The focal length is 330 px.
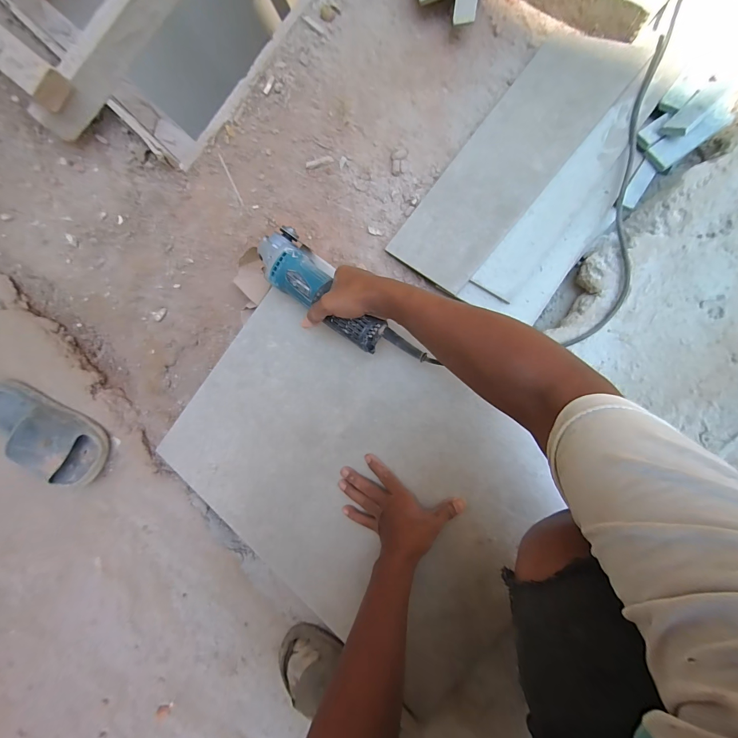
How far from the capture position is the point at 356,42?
57.4cm

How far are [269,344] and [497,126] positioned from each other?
1.662ft

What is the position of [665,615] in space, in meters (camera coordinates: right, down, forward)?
(0.128, 0.106, 0.140)

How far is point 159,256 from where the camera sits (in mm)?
623

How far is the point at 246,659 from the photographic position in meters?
0.554

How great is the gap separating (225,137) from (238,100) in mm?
67

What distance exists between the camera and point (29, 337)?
59.6cm

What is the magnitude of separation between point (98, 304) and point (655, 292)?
0.935 m

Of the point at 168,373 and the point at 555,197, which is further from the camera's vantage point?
the point at 168,373

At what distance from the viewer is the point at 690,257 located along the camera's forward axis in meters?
0.429

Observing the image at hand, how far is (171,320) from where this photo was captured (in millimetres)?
631

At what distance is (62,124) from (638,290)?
95.3 centimetres

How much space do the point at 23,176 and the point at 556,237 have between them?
1.006 meters

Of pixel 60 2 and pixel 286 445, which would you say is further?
pixel 60 2

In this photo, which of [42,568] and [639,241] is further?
[42,568]

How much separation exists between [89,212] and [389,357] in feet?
2.178

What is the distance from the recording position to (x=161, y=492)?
575mm

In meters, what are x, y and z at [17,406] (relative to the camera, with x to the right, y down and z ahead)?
(-0.651, 0.069, 0.604)

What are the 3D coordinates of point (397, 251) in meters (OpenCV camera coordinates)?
(0.048, -0.199, 0.552)

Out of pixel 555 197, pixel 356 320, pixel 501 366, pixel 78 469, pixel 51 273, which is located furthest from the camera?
pixel 51 273

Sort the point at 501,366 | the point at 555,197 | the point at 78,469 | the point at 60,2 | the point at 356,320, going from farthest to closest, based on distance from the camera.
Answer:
1. the point at 60,2
2. the point at 78,469
3. the point at 555,197
4. the point at 356,320
5. the point at 501,366

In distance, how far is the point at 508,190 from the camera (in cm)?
49.7

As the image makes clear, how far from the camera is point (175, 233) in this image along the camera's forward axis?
2.040 feet
